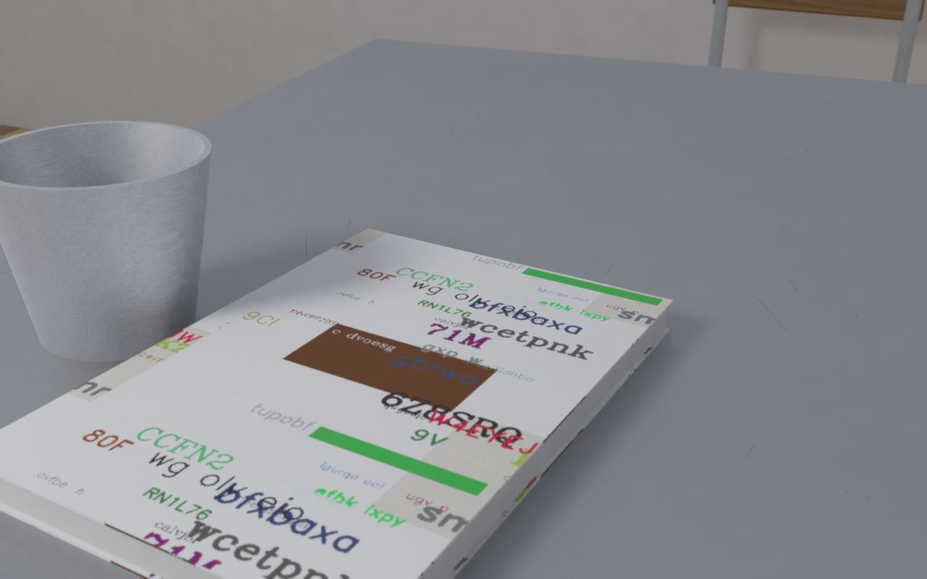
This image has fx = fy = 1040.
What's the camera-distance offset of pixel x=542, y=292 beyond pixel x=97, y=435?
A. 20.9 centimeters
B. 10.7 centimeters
B
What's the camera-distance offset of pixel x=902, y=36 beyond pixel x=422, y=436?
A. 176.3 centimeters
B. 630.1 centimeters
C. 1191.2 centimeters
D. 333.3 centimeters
A
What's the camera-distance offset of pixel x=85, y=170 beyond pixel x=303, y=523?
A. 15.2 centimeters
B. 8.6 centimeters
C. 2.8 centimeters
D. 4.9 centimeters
A
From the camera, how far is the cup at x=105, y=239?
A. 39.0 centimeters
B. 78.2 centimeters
A
